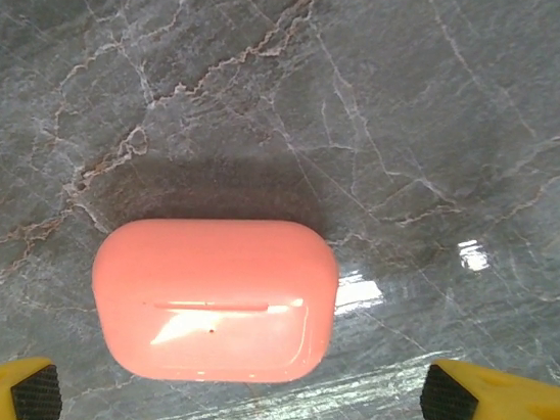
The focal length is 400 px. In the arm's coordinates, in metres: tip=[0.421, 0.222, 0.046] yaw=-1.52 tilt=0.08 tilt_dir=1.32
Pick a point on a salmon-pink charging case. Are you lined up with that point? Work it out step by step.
Salmon-pink charging case: at (225, 300)
Going straight down, the gripper lands at: (242, 362)
Offset right in the image ≈ -0.004 m
Offset up in the image ≈ 0.017 m
Image right, in the arm's axes = (cos(yaw), sin(yaw)) = (cos(-1.52), sin(-1.52)) = (0.051, -0.999)
Image up, in the arm's axes = (-sin(yaw), cos(yaw)) = (0.999, 0.051)
Move = offset right · image right + offset up · image up = -0.004 · (0.051, -0.999) + 0.017 · (0.999, 0.051) = (0.017, 0.005) m
New position = tip + move = (0.421, 0.222) + (0.017, 0.005) = (0.438, 0.227) m
Distance to move = √(0.017² + 0.005²) = 0.018 m
Lined up (within 0.02 m)? 0.018 < 0.02, so yes
